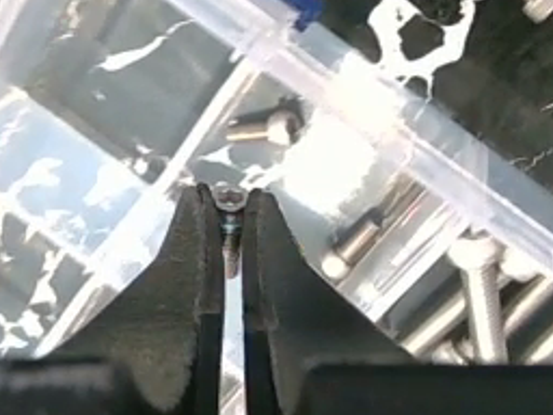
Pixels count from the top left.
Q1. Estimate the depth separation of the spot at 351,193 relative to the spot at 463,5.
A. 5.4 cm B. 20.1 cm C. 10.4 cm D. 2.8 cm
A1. D

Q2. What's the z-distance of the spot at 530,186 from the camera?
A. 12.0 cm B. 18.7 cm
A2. B

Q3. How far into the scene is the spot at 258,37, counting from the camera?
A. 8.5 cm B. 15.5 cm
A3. B

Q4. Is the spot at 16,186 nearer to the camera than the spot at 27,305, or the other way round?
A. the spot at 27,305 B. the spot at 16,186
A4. B

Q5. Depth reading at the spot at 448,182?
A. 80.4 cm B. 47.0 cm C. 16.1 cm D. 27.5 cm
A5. C

